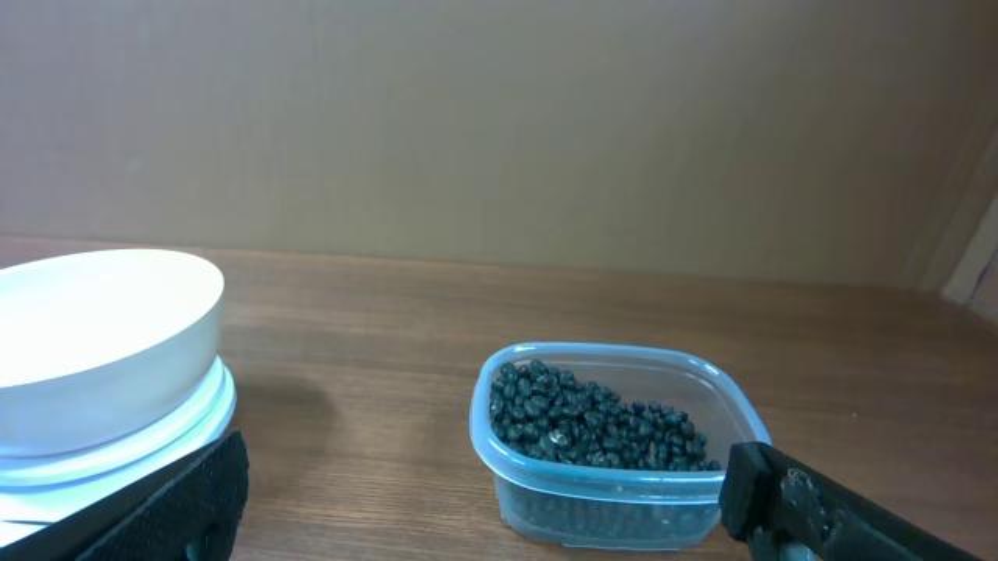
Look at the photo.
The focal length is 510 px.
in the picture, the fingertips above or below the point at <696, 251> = below
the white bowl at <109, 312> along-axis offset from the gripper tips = 25.0 cm
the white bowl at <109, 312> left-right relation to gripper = left
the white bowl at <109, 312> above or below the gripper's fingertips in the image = above
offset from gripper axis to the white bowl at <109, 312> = left 28.4 cm; down 10.3 cm
